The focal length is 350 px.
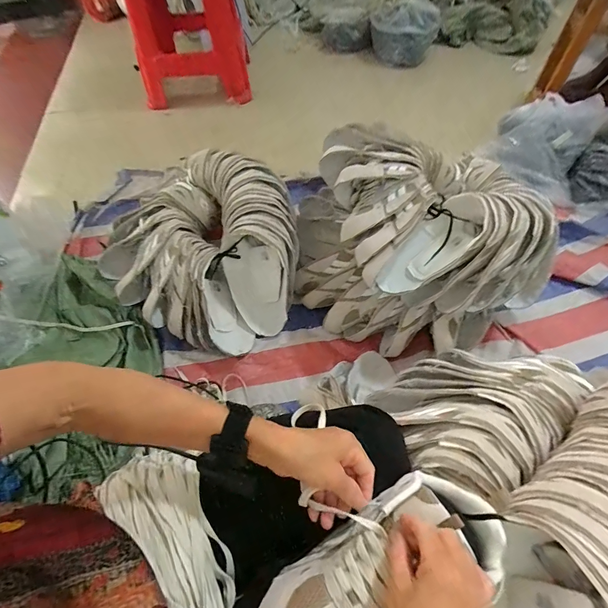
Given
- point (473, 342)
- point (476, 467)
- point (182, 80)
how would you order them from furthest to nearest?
point (182, 80) > point (473, 342) > point (476, 467)

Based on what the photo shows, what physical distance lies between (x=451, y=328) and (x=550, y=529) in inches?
17.33

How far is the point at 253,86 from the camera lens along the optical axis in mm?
1651

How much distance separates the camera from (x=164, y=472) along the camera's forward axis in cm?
39.5

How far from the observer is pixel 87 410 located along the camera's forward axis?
29.7 cm

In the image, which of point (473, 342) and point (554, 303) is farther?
point (554, 303)

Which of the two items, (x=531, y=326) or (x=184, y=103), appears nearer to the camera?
(x=531, y=326)

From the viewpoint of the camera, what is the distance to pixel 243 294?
2.663ft

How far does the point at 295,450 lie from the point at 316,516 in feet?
0.281

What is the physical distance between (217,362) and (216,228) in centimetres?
37.1

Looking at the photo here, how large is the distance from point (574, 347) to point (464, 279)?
0.357 meters

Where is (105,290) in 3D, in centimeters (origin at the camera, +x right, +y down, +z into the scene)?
(-47.0, -3.1, 82.4)

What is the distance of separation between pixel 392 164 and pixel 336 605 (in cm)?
71.3

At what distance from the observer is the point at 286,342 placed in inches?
31.80

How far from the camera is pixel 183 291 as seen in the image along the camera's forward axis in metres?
0.764

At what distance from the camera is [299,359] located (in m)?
0.788

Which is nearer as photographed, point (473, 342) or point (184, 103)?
point (473, 342)

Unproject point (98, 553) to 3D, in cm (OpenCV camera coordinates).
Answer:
(-16.0, 19.4, 27.1)

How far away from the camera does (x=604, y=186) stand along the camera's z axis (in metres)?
0.989

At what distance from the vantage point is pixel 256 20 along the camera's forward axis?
5.151 ft

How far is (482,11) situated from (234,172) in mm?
1375

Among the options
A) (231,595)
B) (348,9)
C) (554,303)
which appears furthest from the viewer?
(348,9)

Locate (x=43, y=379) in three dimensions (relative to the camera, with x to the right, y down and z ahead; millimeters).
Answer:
(-215, 63, 288)
